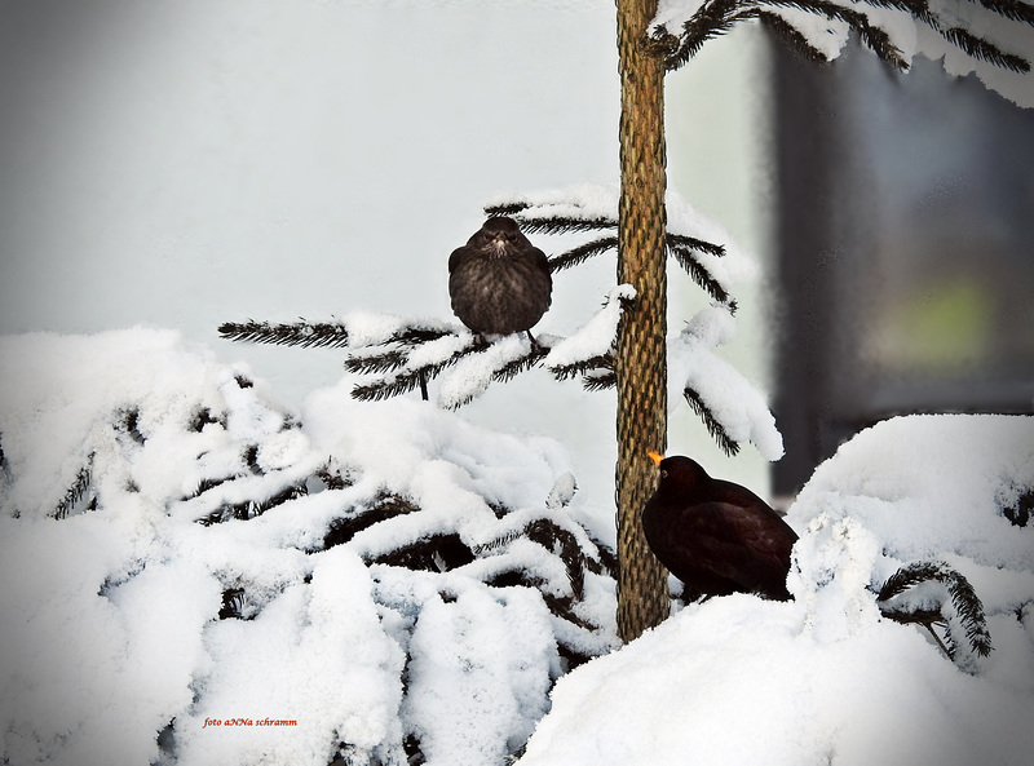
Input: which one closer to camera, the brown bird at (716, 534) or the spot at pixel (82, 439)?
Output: the brown bird at (716, 534)
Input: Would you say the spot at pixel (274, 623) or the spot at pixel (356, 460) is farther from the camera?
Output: the spot at pixel (356, 460)
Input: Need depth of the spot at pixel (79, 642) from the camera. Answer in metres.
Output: 1.27 m
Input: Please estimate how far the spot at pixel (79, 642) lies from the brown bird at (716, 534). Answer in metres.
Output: 0.59 m
